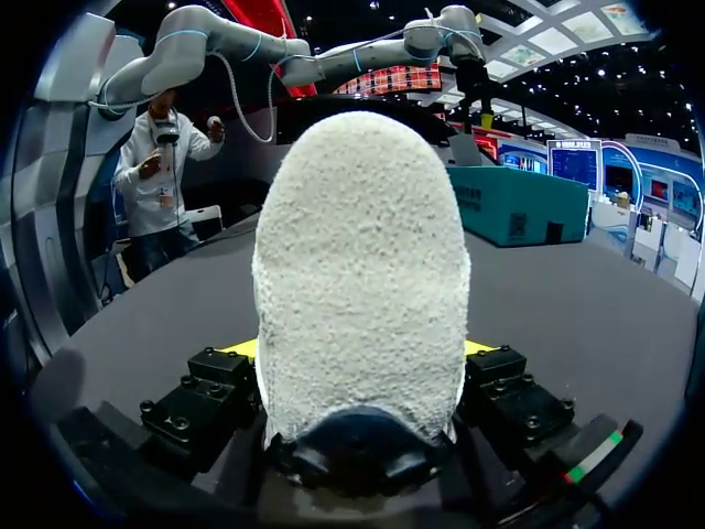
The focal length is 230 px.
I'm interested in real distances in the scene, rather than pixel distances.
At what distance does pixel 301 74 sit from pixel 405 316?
0.744m

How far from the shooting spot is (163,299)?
21.6 cm

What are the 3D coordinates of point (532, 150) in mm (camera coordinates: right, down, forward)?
(4907, -2885, 4694)

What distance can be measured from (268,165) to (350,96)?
122.2cm

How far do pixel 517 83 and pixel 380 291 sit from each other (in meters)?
6.930

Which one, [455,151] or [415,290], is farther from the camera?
[455,151]

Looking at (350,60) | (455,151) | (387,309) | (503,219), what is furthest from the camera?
(455,151)

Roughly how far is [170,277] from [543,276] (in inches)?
21.49

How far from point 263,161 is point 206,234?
3.371 ft

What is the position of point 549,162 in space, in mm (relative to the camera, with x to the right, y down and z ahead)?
(5417, -2568, 4549)

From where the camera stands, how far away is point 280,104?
218.6 centimetres

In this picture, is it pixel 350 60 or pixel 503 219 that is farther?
pixel 350 60

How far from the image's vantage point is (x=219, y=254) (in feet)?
1.254

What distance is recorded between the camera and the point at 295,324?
0.055 metres

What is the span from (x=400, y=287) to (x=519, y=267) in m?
0.311

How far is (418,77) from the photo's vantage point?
413.7 cm

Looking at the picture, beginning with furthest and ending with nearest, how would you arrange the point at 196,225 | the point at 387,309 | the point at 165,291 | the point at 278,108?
the point at 278,108
the point at 196,225
the point at 165,291
the point at 387,309

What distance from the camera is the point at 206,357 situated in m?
0.068

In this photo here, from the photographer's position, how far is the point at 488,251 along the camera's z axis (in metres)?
0.339

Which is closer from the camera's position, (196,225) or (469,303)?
(469,303)

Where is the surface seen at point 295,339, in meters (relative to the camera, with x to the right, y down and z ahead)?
(-0.015, 0.022, 0.054)

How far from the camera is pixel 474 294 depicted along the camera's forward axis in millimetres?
219

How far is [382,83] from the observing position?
424.4cm
